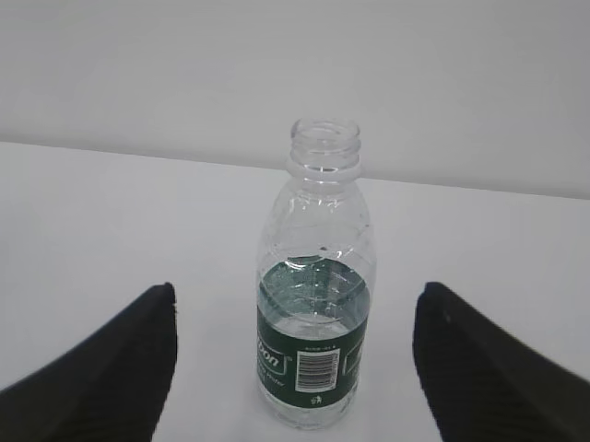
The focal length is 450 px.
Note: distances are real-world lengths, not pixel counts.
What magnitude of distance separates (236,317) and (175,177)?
0.709ft

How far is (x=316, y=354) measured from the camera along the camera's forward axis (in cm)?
21.9

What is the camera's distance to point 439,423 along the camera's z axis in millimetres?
105

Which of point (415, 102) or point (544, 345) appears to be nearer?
point (544, 345)

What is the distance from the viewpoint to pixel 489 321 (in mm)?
95

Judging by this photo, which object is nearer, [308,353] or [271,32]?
[308,353]

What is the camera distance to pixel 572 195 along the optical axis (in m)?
0.52

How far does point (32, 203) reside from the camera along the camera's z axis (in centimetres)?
43.0

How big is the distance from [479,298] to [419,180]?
20.5cm

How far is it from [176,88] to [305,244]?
1.184 feet

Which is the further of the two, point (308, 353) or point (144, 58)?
point (144, 58)

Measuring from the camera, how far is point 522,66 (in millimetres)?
442

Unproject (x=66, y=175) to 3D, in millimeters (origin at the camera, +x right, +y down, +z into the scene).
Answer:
(-241, -31, 478)

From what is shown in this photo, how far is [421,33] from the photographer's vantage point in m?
0.44

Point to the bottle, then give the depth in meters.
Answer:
(316, 313), 0.210 meters

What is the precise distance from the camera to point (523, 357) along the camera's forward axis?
8.1 centimetres

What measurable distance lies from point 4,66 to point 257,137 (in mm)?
296

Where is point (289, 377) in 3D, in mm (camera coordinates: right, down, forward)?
(-4, 88, 230)
